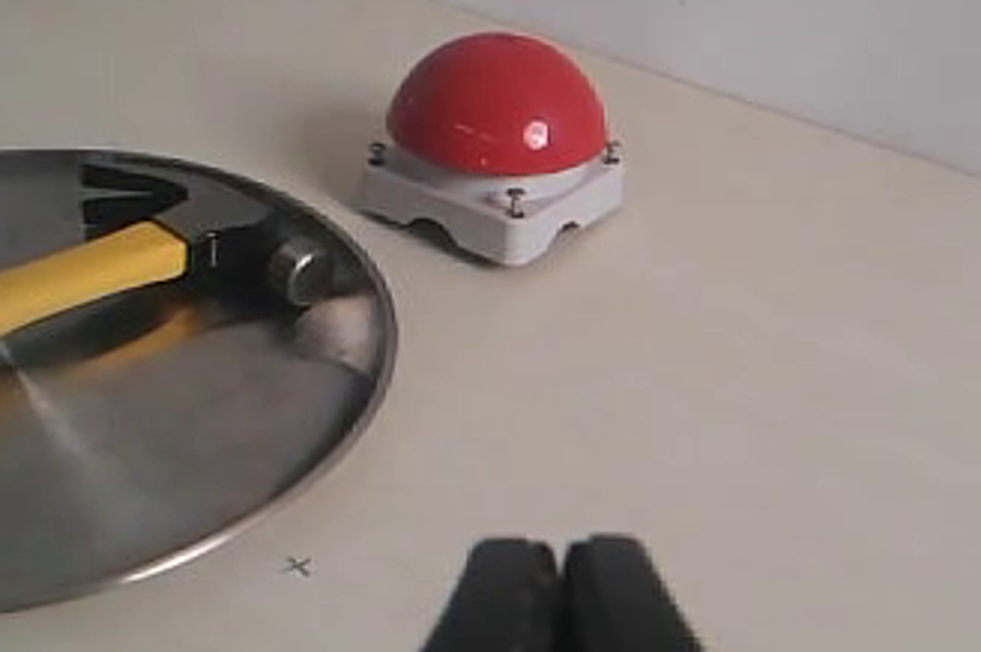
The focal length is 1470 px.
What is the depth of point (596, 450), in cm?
50.5
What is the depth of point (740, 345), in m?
0.567
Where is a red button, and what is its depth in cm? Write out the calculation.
Position in the image: (500, 106)
Edges: (393, 104), (599, 104)
Span in the image = 599 - 393 = 206 px
Actual span ≈ 8.5 cm
Depth = focal length · actual span / span in the image = 1470 · 8.5 / 206 = 60.7 cm
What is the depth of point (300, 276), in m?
0.552
